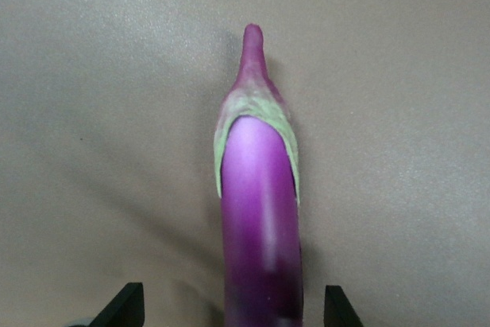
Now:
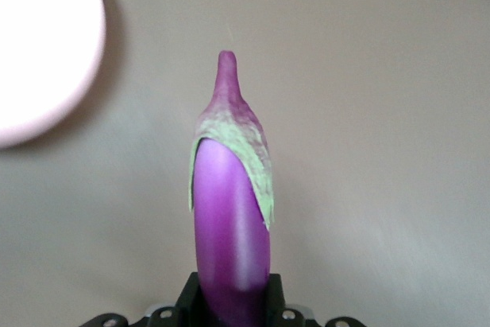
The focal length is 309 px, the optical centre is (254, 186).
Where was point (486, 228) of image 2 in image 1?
out of view
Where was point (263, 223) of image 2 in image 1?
moved
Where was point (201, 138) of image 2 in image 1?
moved
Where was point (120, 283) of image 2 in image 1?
out of view
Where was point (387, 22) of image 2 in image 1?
out of view
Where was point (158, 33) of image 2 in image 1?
out of view
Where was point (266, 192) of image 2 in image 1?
moved
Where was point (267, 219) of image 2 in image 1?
moved
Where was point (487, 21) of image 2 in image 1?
out of view
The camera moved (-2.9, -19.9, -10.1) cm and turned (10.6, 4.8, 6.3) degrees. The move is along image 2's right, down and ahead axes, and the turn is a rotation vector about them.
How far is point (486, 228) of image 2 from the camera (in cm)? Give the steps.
In image 1: out of view, so can't triangulate
Depth: about 27.3 cm
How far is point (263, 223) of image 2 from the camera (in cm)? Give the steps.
In image 1: it moved, so can't triangulate
Depth: about 11.5 cm
